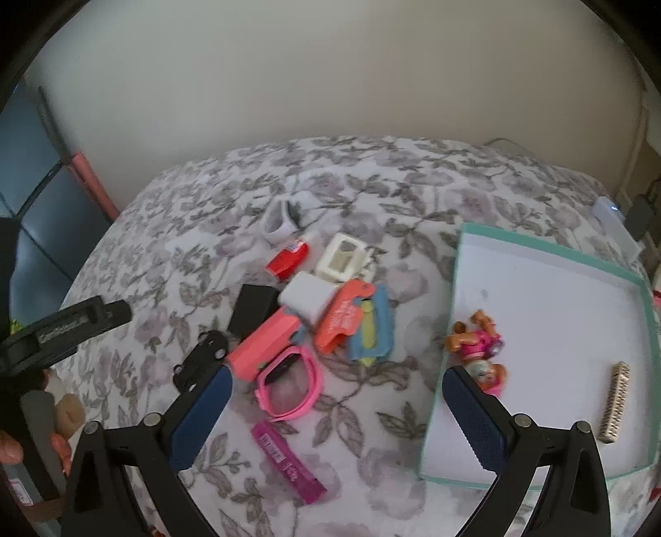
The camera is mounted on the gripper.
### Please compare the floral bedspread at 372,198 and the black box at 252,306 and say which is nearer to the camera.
The black box.

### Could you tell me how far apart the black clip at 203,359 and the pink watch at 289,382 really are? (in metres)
0.087 m.

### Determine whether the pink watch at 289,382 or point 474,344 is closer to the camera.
Point 474,344.

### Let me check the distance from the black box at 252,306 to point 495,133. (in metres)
0.526 m.

